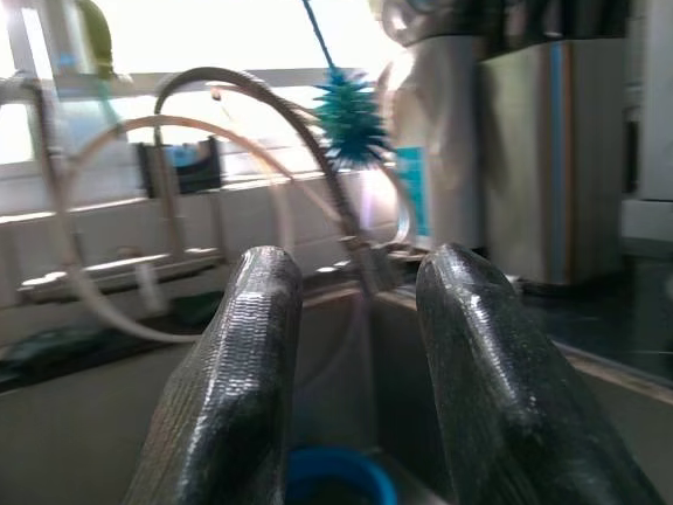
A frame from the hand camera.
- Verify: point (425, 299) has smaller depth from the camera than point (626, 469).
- no
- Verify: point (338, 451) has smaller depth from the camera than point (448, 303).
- no
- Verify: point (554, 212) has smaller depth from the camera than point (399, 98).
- yes
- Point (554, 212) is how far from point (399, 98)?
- about 19.7 centimeters
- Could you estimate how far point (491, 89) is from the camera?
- about 45.7 centimeters
